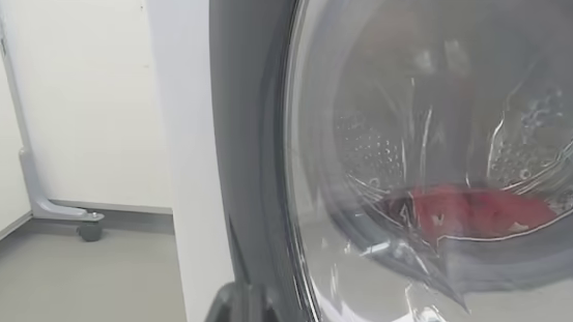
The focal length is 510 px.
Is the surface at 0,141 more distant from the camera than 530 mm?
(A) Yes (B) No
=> A
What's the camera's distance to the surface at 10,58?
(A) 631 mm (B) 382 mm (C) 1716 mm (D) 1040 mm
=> D
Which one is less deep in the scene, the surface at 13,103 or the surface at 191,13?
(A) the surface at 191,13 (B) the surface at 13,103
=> A
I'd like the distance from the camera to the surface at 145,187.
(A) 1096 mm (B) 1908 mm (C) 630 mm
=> A
